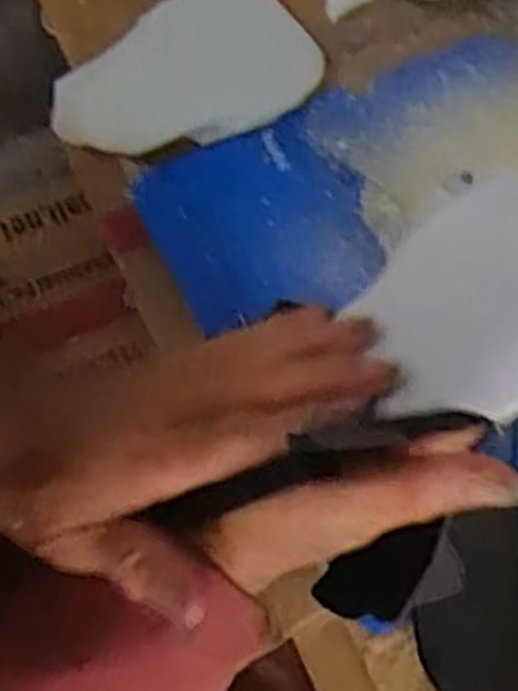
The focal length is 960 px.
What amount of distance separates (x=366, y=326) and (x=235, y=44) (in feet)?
1.030

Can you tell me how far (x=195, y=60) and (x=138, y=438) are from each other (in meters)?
0.329

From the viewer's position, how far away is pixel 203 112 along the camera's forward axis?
23.43 inches

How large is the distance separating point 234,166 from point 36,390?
0.244 meters

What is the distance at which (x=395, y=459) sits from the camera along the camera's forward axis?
0.312 metres

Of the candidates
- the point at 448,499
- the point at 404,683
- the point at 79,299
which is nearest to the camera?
the point at 448,499

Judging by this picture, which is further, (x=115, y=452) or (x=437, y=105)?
(x=437, y=105)

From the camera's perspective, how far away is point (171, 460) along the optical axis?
35.0 cm

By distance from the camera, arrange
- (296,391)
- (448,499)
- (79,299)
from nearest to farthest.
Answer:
(448,499) < (296,391) < (79,299)

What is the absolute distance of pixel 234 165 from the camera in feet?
1.932

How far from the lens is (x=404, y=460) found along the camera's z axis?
310 millimetres

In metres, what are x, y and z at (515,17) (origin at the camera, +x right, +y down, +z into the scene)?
(0.169, -0.217, 0.619)

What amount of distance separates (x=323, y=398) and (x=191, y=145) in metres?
0.294

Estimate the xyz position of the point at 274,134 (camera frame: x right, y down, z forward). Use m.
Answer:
(0.009, -0.130, 0.590)

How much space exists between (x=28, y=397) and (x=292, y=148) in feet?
0.884

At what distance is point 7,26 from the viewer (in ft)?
2.567

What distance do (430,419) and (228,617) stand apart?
0.104 meters

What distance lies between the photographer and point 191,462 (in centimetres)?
34.8

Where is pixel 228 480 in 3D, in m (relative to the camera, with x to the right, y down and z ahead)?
(-0.011, 0.049, 0.350)

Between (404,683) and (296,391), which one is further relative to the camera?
(404,683)

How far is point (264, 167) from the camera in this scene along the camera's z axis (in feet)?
1.931

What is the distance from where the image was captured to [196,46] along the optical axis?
611 mm

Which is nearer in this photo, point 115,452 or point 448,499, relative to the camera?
point 448,499
